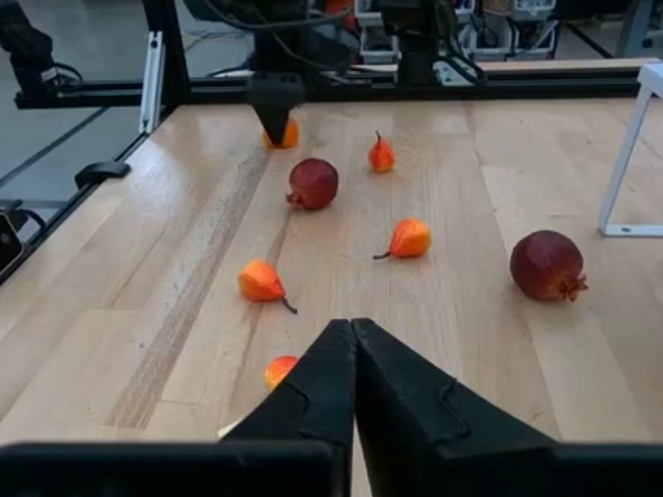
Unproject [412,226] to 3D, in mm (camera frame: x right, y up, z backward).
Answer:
(65, 18, -415)

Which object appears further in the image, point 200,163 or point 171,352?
point 200,163

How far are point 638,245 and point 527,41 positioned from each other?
211.7cm

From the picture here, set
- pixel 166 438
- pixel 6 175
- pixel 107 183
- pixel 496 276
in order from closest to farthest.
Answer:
pixel 166 438, pixel 496 276, pixel 107 183, pixel 6 175

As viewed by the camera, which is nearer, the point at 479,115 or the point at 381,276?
the point at 381,276

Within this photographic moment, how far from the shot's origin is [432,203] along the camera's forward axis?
0.492 m

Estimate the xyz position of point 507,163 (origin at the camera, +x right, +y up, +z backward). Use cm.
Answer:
(18.9, 9.2, -55.8)

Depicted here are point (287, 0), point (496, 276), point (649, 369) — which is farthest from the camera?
point (287, 0)

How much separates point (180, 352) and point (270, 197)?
21.7 centimetres

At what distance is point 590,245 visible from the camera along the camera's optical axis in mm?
428

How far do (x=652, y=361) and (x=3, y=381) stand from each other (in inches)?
16.53

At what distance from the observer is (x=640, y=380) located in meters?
0.313

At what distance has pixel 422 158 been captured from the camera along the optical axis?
575 millimetres

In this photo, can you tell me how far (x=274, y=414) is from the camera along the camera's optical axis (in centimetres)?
6.4

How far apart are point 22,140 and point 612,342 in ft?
11.345

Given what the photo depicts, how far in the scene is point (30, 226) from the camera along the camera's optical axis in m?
0.472

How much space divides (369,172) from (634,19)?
8.573 ft

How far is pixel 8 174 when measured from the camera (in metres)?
2.607

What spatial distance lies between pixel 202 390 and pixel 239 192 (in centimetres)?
26.1

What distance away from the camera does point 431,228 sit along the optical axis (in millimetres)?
457

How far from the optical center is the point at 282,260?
424mm

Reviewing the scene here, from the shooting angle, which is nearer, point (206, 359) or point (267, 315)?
point (206, 359)

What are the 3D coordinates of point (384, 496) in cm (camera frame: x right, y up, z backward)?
(0.8, -3.9, -7.9)
